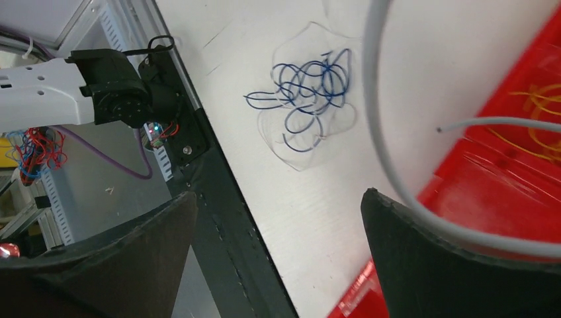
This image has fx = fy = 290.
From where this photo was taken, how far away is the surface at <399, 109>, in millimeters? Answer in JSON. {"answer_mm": 317}
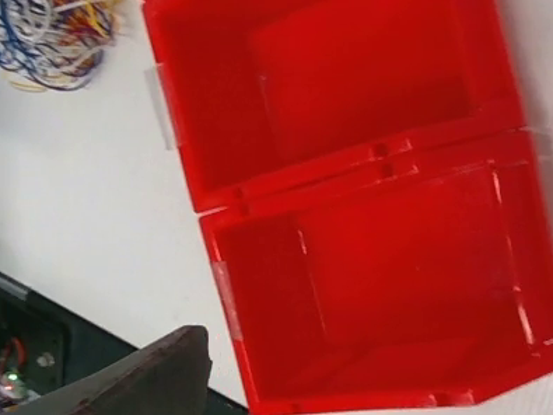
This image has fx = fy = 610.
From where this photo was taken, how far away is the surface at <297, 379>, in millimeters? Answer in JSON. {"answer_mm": 359}
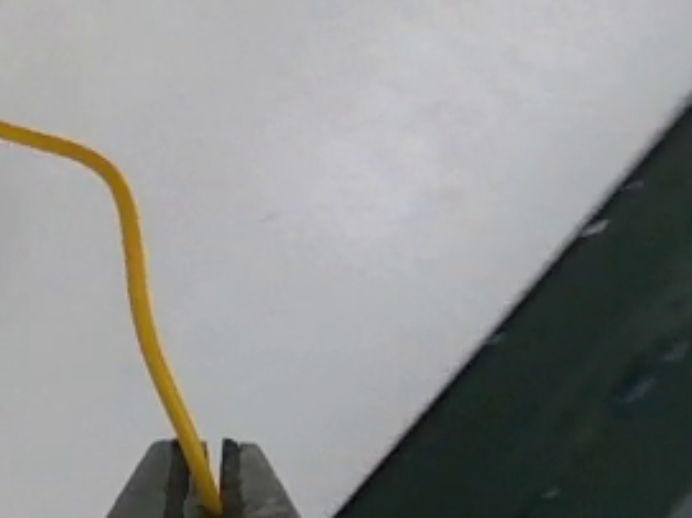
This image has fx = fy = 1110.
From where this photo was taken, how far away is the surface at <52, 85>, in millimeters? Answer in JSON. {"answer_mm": 211}
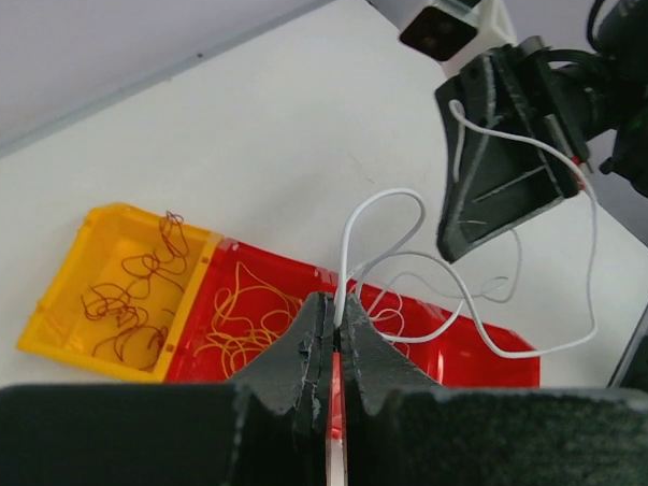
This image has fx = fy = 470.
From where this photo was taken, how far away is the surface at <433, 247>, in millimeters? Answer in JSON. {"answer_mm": 617}
